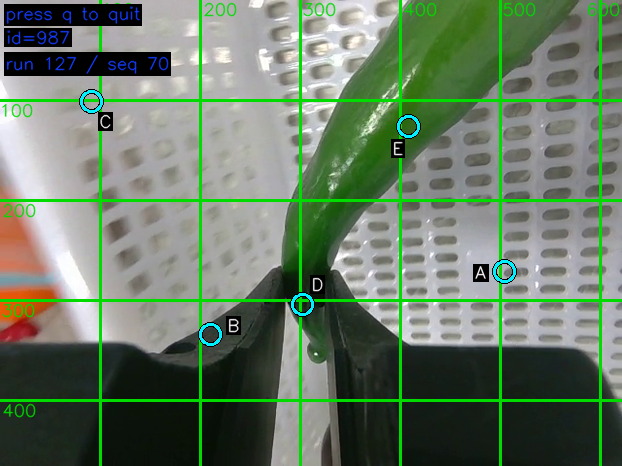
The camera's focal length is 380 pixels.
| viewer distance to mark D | 5 inches |
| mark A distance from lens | 7 inches |
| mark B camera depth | 3 inches |
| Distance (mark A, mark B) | 6 inches |
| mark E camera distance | 4 inches |
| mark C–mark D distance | 4 inches |
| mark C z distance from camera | 5 inches |
